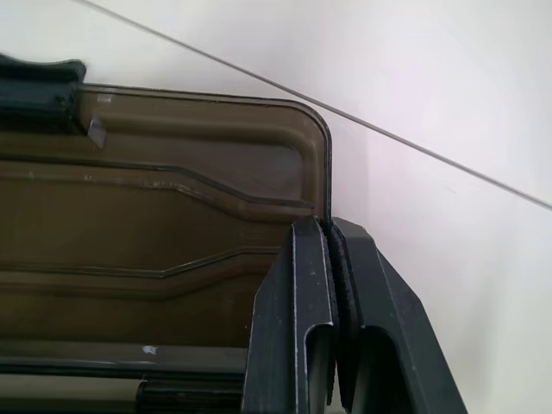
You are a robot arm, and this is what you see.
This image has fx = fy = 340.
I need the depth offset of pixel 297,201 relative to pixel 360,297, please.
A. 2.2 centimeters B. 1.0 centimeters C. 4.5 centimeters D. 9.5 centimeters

C.

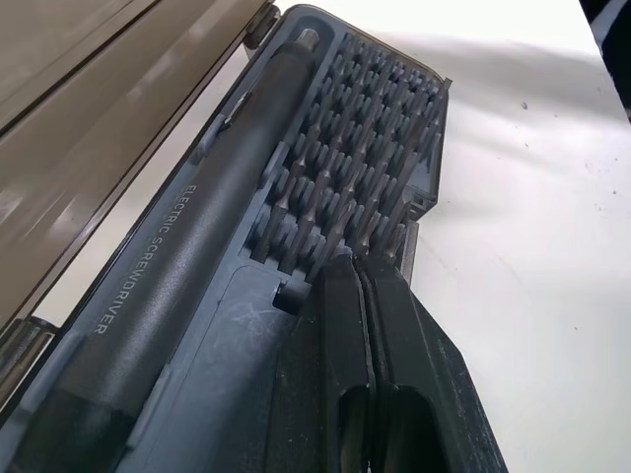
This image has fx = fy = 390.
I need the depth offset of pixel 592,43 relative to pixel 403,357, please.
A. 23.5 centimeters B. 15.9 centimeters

A.

